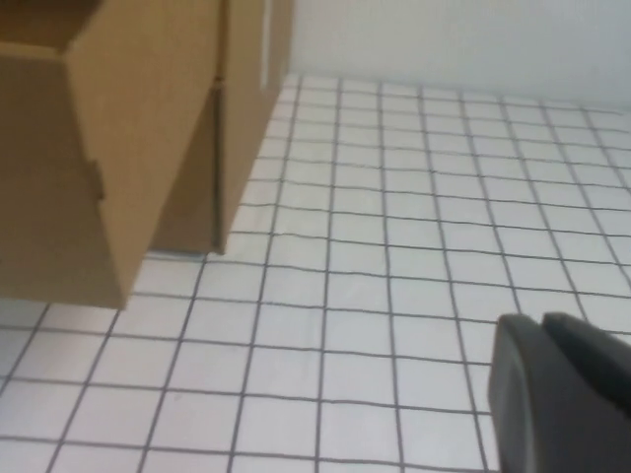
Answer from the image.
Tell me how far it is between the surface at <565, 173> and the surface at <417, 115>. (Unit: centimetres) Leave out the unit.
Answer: 17.1
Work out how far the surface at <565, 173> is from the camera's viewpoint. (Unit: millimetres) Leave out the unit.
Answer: 600
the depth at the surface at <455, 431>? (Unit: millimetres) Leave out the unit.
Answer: 358
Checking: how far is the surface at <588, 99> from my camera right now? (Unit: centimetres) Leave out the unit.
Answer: 72.0
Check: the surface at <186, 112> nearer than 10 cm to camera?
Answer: no
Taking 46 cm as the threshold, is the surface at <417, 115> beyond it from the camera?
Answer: yes
